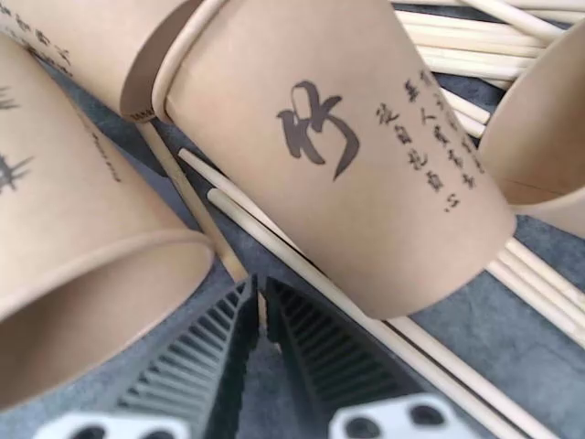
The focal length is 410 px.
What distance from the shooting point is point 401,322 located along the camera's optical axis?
139 mm

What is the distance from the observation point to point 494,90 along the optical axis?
0.16 meters

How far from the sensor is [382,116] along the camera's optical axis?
0.288ft

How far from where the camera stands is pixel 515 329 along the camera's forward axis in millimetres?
150

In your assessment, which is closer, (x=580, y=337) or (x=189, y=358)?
(x=189, y=358)

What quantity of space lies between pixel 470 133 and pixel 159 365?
0.13 metres

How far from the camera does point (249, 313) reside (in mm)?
124

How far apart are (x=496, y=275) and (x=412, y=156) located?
79mm

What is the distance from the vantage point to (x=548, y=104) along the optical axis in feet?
0.50

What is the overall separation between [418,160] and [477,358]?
0.09 metres

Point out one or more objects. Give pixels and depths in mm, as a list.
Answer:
- printed cup [338,155]: 90 mm

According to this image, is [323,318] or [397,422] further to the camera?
[323,318]

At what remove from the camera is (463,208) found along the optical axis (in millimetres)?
95

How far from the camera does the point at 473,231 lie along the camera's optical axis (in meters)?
0.10

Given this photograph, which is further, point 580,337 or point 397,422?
point 580,337

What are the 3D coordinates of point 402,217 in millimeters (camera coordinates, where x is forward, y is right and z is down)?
(94, 27, 0)

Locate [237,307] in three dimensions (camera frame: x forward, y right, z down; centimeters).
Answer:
(11.7, -1.3, 2.6)

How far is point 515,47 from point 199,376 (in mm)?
157
